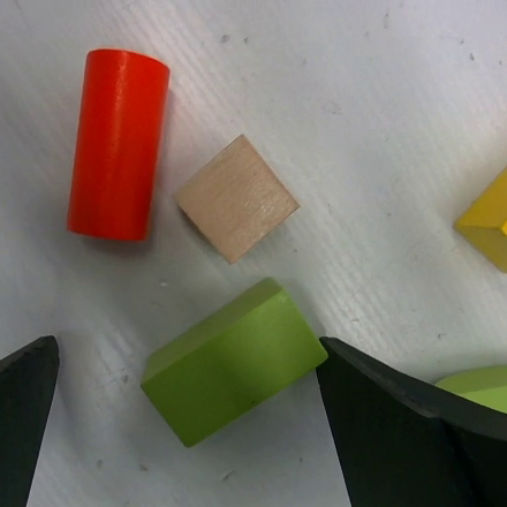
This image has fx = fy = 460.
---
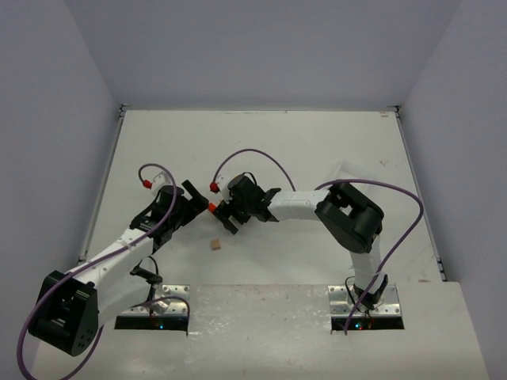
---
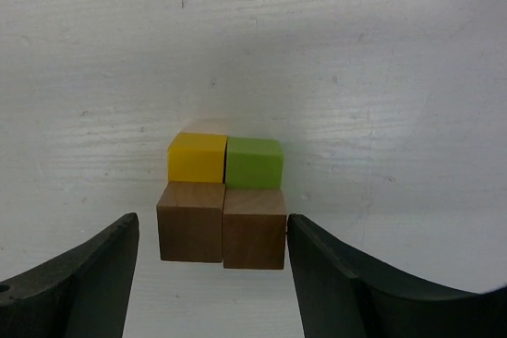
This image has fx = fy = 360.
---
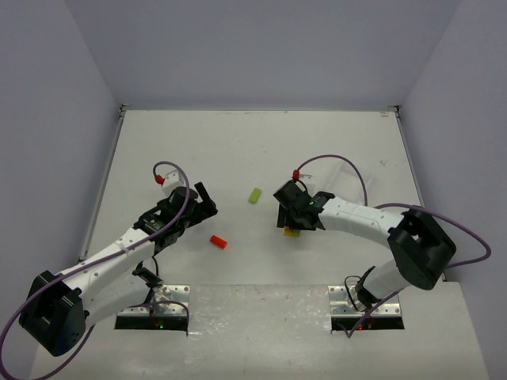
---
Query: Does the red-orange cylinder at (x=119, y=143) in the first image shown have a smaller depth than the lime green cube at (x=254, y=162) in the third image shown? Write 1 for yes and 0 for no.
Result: 1
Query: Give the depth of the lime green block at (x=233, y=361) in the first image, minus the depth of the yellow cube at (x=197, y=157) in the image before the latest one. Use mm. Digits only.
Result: -26
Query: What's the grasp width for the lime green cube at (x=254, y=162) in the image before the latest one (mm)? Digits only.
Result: 24
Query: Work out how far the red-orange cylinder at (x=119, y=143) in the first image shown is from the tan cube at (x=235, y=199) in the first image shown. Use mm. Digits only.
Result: 36
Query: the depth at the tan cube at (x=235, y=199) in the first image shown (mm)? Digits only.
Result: 126
